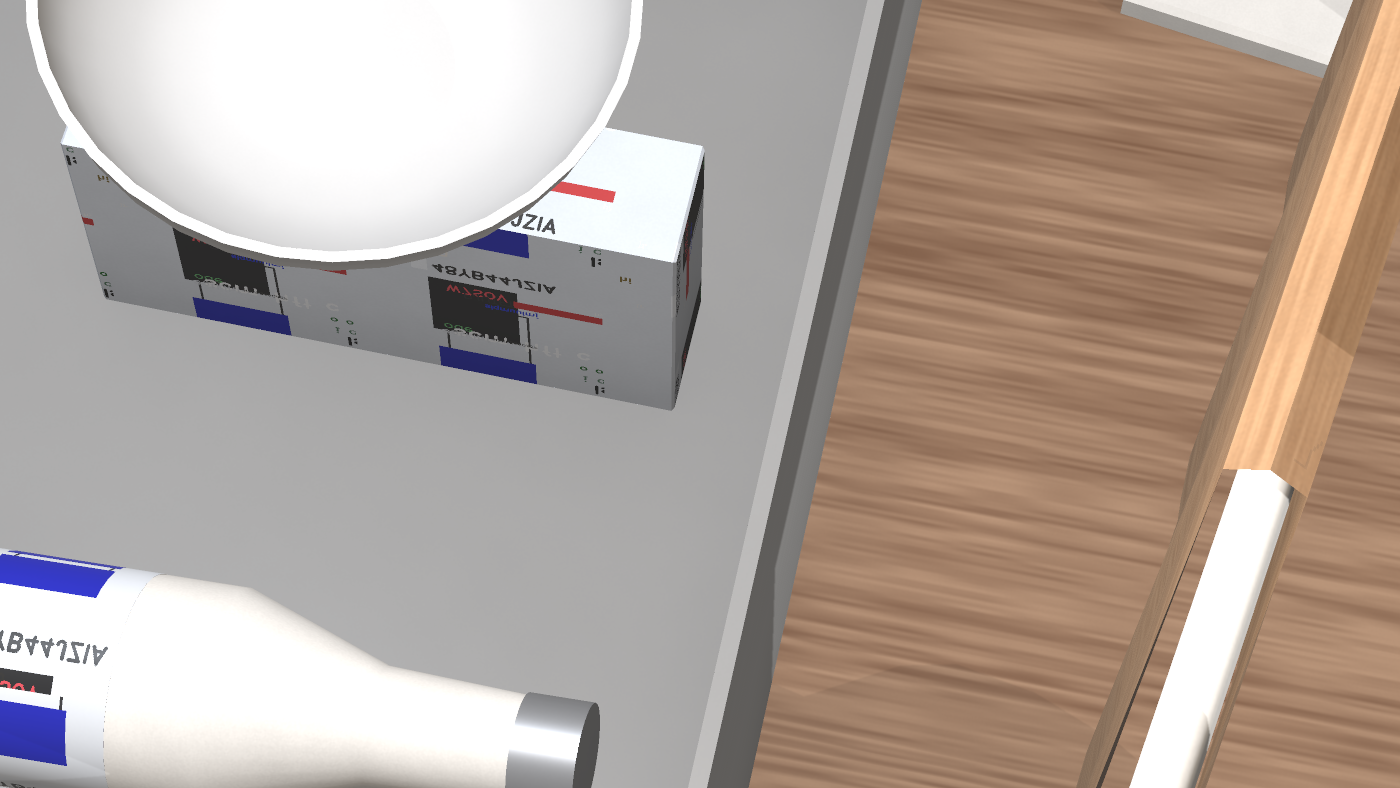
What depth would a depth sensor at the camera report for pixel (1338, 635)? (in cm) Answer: 98.1
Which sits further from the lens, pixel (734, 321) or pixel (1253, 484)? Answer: pixel (734, 321)
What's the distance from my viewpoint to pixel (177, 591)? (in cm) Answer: 86.7
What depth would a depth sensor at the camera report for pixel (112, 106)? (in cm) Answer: 91.9
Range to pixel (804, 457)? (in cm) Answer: 91.6
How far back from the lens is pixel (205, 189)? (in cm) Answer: 92.0
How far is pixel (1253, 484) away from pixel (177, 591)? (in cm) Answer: 43.8
